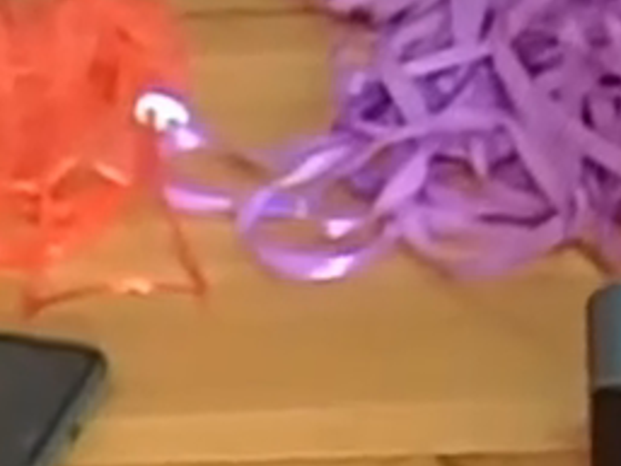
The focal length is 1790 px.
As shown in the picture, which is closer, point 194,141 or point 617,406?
point 617,406

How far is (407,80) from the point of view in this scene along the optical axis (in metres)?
0.76

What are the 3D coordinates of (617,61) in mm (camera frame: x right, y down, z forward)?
(124, -69, 714)

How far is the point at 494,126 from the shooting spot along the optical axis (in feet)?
2.40

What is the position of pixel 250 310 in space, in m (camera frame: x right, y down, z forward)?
(-0.022, 0.029, 0.675)

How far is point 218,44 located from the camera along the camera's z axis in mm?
817

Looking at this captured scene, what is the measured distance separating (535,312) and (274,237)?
0.11 meters

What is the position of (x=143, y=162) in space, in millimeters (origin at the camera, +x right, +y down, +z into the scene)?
(-70, -30, 766)

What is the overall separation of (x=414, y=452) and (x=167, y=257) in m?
0.15

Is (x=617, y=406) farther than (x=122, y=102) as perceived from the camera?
No

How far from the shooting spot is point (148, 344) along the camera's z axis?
2.126ft

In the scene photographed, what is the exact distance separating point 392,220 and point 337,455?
0.381 ft

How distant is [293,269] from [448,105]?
108 mm

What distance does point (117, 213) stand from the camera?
0.73 m

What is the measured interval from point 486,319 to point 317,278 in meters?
0.07

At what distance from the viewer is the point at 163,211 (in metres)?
0.72

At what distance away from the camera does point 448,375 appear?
63.0cm

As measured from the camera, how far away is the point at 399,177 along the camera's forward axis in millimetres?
706

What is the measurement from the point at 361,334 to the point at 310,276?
4.1 centimetres

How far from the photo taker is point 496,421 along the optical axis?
610mm
